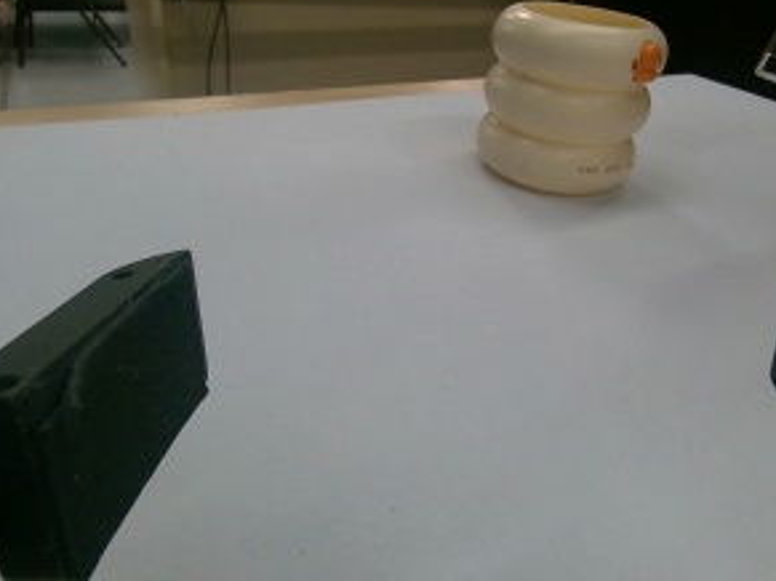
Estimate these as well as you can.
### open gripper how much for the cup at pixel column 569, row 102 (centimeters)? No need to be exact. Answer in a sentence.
A grasp on the cup at pixel column 569, row 102 requires a jaw opening of about 10 cm.

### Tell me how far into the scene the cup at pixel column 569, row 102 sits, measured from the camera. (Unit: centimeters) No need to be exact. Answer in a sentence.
The distance between the camera and the cup at pixel column 569, row 102 comes out to 32 cm.

